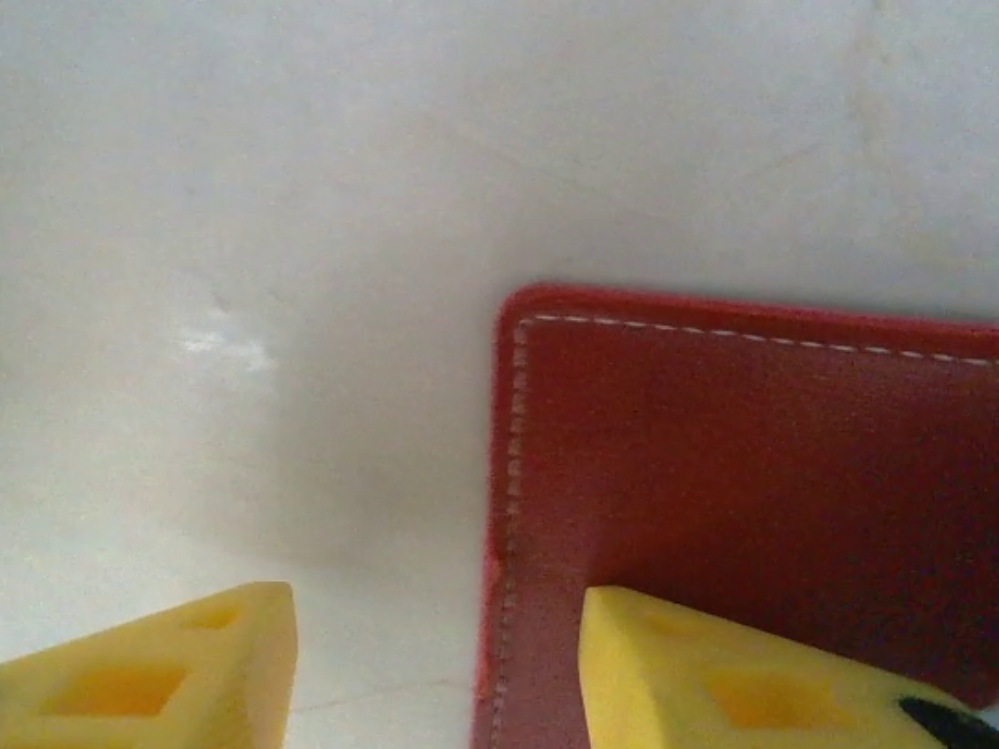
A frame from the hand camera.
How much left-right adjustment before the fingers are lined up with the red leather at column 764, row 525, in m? Right: 0.039m
